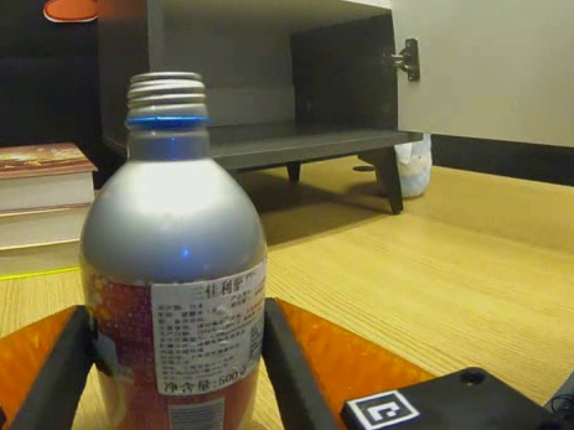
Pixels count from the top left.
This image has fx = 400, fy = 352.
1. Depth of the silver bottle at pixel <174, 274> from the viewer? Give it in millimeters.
108 millimeters
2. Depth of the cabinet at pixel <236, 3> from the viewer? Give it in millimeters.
400 millimeters
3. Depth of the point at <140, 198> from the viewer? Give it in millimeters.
111 millimeters
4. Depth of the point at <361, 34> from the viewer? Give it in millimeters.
526 millimeters
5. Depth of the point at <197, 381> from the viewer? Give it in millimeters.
122 millimeters
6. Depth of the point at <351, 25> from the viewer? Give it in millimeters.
535 millimeters
